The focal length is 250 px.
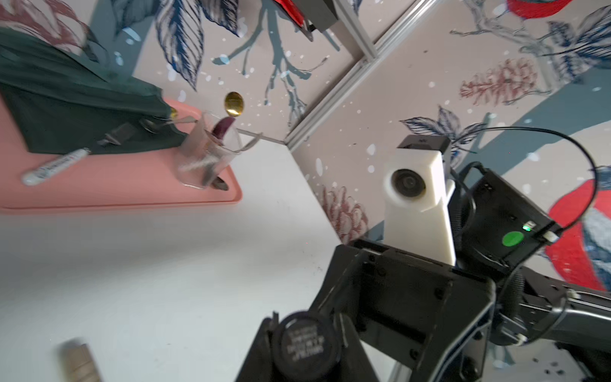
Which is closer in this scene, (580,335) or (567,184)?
(580,335)

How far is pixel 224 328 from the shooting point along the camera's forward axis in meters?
0.387

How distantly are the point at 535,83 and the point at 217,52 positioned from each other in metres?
0.786

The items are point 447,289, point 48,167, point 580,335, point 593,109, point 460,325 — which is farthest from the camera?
point 593,109

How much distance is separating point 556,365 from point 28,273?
0.668m

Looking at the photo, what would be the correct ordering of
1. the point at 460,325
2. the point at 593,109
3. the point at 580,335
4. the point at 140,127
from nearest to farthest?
the point at 460,325, the point at 580,335, the point at 140,127, the point at 593,109

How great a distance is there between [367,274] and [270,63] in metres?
0.652

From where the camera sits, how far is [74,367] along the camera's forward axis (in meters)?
0.246

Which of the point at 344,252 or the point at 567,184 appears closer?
the point at 344,252

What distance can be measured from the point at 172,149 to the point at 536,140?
85.6cm

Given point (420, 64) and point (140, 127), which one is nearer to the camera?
point (140, 127)

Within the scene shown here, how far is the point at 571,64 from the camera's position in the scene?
0.595 m

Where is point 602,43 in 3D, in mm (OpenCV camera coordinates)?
(676, -314, 568)

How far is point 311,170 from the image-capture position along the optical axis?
0.980 m

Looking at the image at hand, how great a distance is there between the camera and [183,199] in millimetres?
462

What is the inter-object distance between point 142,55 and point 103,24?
0.074 m

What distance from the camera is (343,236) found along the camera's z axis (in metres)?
0.916

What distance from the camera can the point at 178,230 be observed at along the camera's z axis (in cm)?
42.2

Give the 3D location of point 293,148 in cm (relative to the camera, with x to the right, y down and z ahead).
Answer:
(-4.9, -16.1, 101.1)

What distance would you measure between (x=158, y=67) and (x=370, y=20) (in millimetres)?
586

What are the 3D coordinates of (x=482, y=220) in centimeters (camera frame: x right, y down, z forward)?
(15.1, 2.3, 21.8)

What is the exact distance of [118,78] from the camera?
1.580 feet

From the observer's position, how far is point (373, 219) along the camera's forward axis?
2.812 ft
